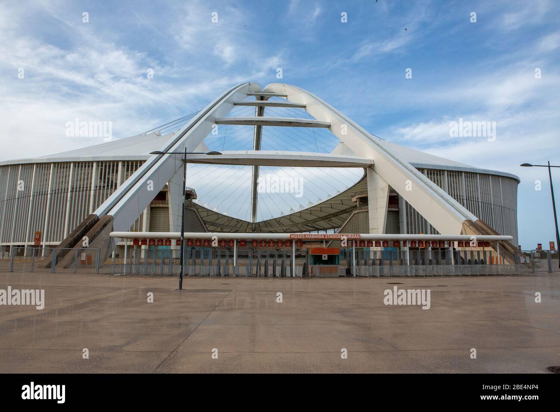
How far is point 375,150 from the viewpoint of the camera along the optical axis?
35.8 metres

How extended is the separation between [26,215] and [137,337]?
150 feet

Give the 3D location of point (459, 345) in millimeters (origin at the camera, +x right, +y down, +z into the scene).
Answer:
(2876, 2234, 6035)

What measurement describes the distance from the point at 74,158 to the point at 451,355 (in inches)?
1796

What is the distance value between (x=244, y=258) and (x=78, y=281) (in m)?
20.2

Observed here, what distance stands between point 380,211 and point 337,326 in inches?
1214

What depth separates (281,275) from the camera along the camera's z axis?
25438 millimetres

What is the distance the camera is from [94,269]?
80.3 feet

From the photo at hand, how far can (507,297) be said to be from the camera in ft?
41.2

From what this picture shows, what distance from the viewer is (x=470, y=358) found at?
17.4 feet

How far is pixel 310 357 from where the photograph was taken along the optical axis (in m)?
5.38

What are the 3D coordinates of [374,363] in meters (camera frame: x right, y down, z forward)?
(1.26, 2.11, 5.05)

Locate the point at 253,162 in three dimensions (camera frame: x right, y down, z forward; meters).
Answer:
(-2.66, -4.27, 37.16)

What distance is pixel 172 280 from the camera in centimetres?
2031

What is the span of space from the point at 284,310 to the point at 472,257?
2149 centimetres

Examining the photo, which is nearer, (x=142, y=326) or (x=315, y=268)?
(x=142, y=326)

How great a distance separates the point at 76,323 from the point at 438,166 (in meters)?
43.3

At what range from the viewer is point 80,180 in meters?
42.2

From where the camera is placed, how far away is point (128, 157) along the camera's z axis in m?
40.9

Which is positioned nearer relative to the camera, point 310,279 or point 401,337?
point 401,337
